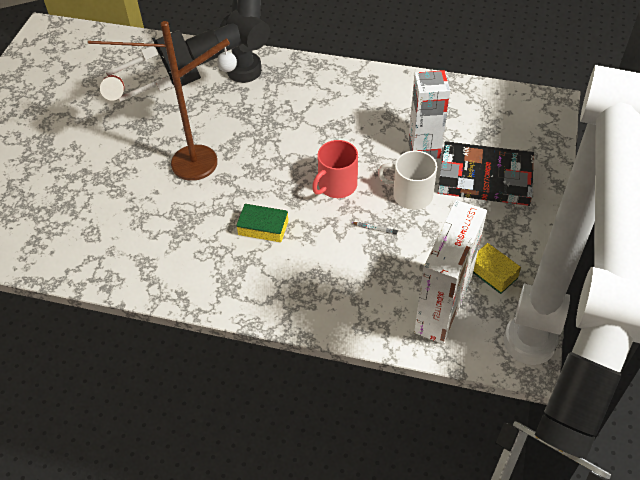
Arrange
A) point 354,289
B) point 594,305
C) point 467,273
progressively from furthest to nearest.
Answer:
point 354,289, point 467,273, point 594,305

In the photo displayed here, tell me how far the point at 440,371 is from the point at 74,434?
127.8 centimetres

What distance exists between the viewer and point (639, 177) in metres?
0.937

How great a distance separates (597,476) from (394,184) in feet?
3.005

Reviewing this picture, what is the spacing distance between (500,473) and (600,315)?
22.7 cm

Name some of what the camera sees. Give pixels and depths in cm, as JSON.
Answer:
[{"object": "bottle", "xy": [112, 87], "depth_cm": 163.4}, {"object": "mug", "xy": [337, 178], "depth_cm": 165.0}]

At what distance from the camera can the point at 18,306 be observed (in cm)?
253.5

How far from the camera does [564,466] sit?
5.259ft

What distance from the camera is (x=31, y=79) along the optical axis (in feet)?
6.426

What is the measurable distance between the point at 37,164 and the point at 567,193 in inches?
46.93

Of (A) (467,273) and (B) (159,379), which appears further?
(B) (159,379)

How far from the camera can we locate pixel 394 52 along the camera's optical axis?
3.259 m

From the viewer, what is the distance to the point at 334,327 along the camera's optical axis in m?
1.504

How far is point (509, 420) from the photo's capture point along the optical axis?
7.414 ft

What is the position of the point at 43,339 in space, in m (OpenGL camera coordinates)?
(-0.864, -0.311, -2.458)

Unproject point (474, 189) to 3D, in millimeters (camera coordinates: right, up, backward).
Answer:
(328, 107, -1671)

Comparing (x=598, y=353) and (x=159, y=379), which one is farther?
(x=159, y=379)

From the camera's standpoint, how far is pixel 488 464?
2182 millimetres
